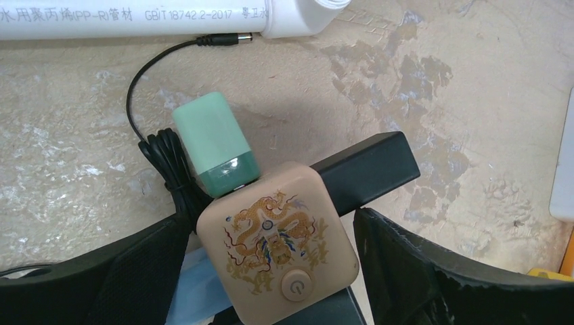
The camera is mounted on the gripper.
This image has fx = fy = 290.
how far away is point x=140, y=49 from the camera in this shot
Give it in cm. Round it. Reply in plain English.
Answer: Looking through the camera, point x=140, y=49 is about 17 centimetres away.
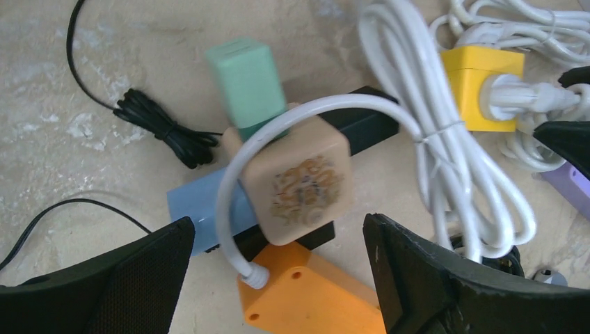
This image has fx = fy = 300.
how far away is point x=120, y=39 from the camera in this shot
Give it in cm. Round it. Reply in plain English.
Answer: Looking through the camera, point x=120, y=39 is about 18 centimetres away.
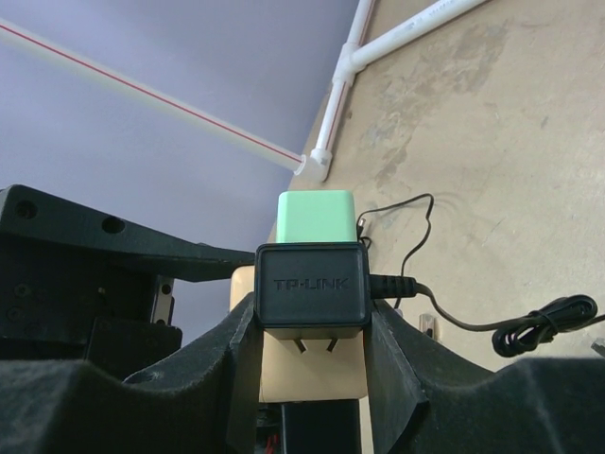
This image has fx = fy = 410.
how far away is point x=356, y=296 from the camera in this shot
Give it in cm. Round it. Reply in plain English.
Answer: Looking through the camera, point x=356, y=296 is about 12 centimetres away.
